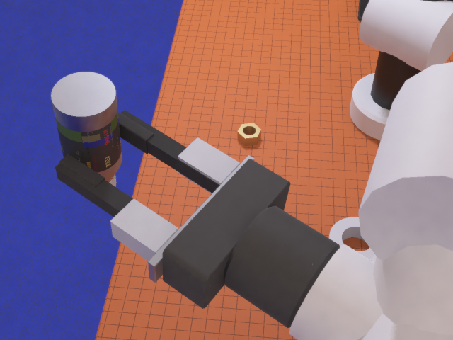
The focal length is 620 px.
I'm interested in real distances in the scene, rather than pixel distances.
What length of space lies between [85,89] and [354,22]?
0.617 metres

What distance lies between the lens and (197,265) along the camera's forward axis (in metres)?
0.380

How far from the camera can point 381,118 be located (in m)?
0.747

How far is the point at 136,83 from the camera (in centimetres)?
204.3

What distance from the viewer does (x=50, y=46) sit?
7.178 ft

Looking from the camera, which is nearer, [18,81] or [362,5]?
[362,5]

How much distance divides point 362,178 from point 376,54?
24.3 cm

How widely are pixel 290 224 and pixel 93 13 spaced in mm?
2093

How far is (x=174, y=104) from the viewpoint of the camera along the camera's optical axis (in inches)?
32.31

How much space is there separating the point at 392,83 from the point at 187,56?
30.4 centimetres

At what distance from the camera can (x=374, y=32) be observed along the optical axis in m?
0.691

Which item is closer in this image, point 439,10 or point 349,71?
point 439,10

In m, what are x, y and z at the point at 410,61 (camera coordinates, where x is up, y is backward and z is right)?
(0.119, -0.683, 0.202)

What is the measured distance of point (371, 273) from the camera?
37.2 cm

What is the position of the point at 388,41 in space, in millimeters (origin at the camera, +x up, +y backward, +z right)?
(141, -685, 178)

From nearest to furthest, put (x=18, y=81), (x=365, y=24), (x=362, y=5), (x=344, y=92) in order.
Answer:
(x=365, y=24)
(x=344, y=92)
(x=362, y=5)
(x=18, y=81)

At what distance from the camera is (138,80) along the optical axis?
2.055 m
